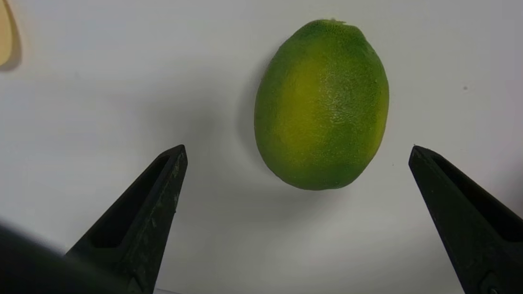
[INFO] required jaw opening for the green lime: 62mm
